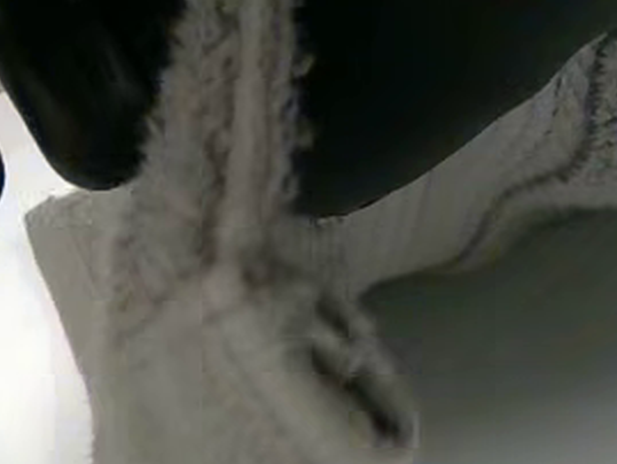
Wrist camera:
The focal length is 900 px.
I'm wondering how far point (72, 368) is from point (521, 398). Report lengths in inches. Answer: approximately 6.3 inches
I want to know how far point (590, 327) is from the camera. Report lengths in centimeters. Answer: approximately 23.6 centimeters
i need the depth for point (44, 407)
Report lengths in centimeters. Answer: approximately 30.2 centimeters
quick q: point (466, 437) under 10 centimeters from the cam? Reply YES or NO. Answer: NO
